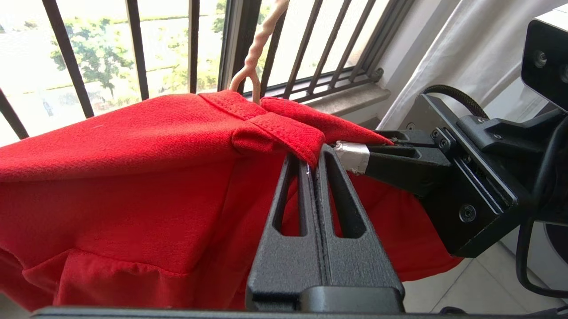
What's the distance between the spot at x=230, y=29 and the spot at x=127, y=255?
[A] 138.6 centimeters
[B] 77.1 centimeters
[B] 77.1 centimeters

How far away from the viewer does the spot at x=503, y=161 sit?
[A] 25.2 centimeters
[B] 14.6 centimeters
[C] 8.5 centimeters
[B] 14.6 centimeters

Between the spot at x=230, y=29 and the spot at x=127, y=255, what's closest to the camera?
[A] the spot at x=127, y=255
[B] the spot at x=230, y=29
[A] the spot at x=127, y=255

